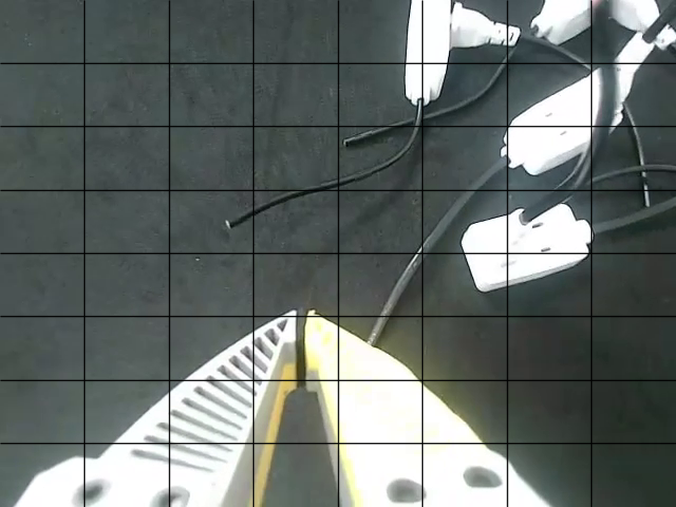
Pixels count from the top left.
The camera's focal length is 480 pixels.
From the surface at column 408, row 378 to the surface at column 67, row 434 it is 19.5 cm.
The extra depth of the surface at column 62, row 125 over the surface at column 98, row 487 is 21.1 cm.
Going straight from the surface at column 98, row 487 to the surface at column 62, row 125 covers 26.6 cm.
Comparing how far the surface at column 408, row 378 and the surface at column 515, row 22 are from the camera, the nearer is the surface at column 408, row 378.
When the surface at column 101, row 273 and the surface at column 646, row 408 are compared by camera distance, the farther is the surface at column 101, row 273.
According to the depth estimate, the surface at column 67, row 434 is 22.5 cm from the camera.
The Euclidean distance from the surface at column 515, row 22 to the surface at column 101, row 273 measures 27.0 cm.
